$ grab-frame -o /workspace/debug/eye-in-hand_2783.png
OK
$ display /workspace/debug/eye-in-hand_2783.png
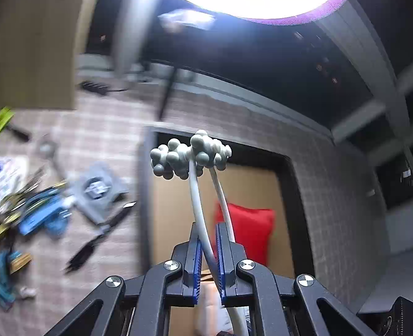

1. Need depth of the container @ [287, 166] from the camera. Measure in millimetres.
413
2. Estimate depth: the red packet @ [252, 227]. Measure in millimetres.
282
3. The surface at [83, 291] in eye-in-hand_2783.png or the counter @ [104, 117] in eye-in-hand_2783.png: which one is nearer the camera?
surface at [83, 291] in eye-in-hand_2783.png
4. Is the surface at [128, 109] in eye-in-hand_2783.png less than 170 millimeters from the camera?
No
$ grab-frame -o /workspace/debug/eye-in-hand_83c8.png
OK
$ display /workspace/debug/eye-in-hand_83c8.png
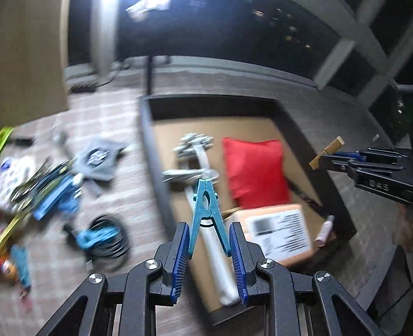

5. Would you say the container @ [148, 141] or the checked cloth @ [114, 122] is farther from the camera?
checked cloth
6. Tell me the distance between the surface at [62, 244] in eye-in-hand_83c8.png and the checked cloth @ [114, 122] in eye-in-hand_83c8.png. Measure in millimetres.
220
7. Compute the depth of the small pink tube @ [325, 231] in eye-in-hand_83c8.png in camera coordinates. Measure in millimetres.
279
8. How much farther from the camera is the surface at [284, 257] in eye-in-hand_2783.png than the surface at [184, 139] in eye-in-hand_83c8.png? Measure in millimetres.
75
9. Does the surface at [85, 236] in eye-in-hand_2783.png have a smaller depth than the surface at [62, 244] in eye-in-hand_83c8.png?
No
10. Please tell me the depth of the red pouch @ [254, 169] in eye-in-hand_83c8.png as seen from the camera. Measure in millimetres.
279
